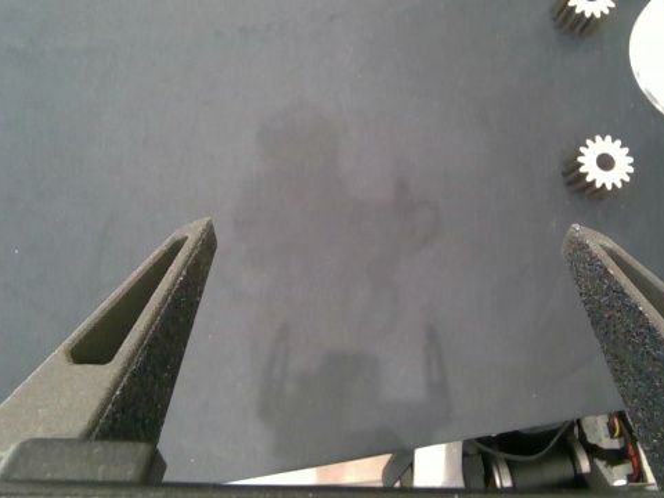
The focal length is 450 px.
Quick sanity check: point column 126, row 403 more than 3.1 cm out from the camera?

yes

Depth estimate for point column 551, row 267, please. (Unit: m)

0.335 m

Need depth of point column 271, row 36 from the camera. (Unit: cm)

37.3 cm

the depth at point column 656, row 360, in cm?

8.5 cm

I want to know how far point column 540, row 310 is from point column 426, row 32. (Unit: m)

0.245 m

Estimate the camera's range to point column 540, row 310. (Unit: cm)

33.0 cm

